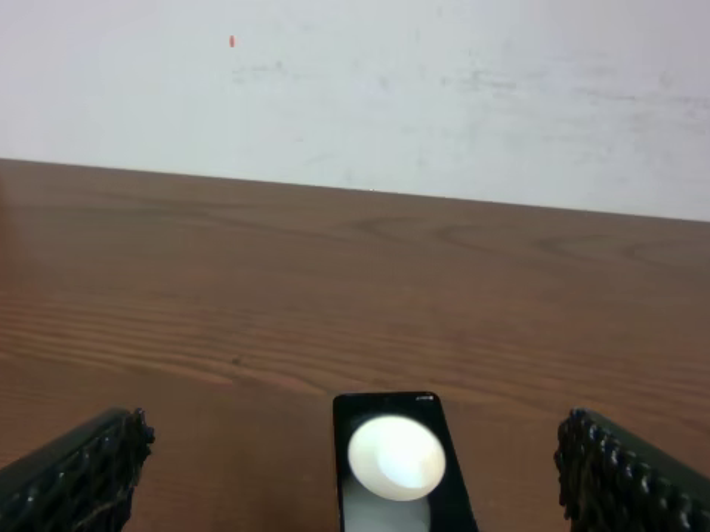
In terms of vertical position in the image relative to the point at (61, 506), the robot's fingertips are further up.
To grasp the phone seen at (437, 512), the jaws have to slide right.
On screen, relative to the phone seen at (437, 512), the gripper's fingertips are higher.
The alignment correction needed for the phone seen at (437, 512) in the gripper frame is 0.043 metres right and 0.151 metres down.
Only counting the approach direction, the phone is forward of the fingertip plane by 0.095 metres.
